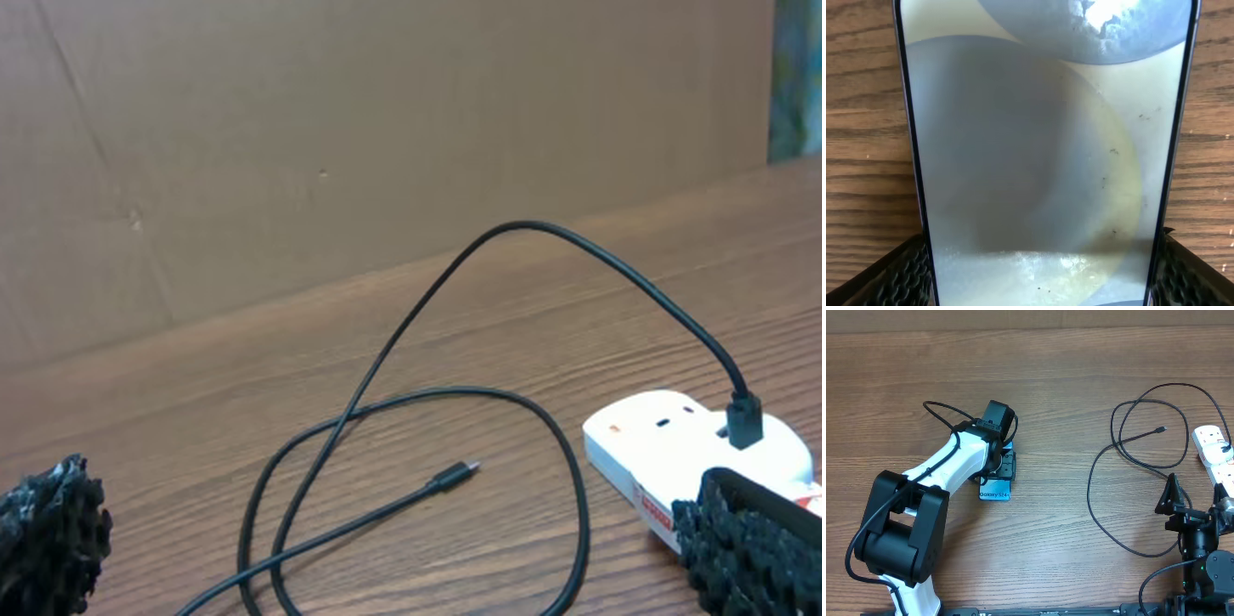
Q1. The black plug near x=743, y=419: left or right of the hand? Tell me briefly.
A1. The black plug near x=743, y=419? right.

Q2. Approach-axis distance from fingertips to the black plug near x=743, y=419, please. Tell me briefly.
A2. About 13.5 centimetres along the axis.

